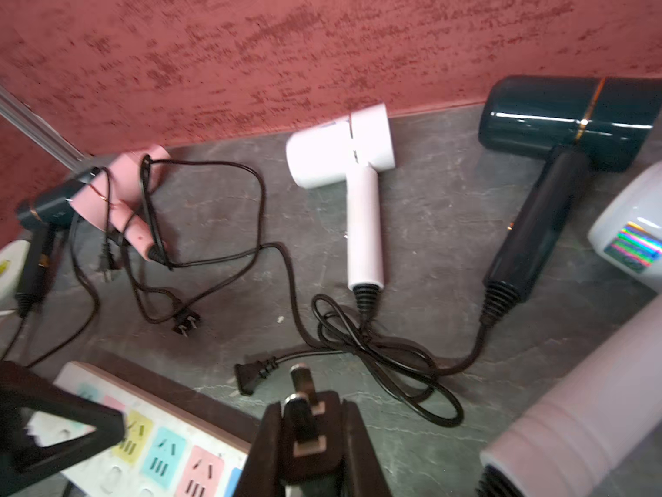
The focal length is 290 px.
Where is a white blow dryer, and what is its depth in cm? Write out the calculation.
Location: (344, 149)
Edges: (332, 121), (382, 289)
Size in pixels = sqrt((382 - 332)^2 + (289 - 121)^2) = 175 px
Actual size ≈ 18.0 cm
Depth = focal length * actual size / size in pixels = 290 * 18.0 / 175 = 29.8 cm
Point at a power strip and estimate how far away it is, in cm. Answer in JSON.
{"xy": [168, 476], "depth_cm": 23.6}
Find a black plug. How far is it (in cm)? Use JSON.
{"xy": [252, 373], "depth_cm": 27.1}
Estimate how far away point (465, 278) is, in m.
0.26
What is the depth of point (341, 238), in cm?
33.0
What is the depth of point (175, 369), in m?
0.32
